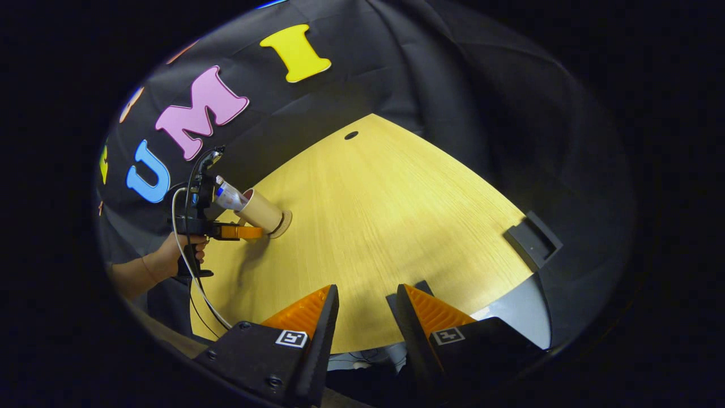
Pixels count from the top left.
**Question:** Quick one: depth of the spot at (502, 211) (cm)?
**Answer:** Approximately 19.9 centimetres.

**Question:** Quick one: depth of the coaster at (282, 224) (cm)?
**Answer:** Approximately 40.7 centimetres.

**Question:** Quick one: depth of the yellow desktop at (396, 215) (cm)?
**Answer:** Approximately 28.7 centimetres.

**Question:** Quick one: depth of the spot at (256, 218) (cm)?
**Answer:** Approximately 35.8 centimetres.

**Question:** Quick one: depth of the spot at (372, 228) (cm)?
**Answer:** Approximately 29.4 centimetres.

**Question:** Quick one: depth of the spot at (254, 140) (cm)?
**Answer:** Approximately 56.3 centimetres.

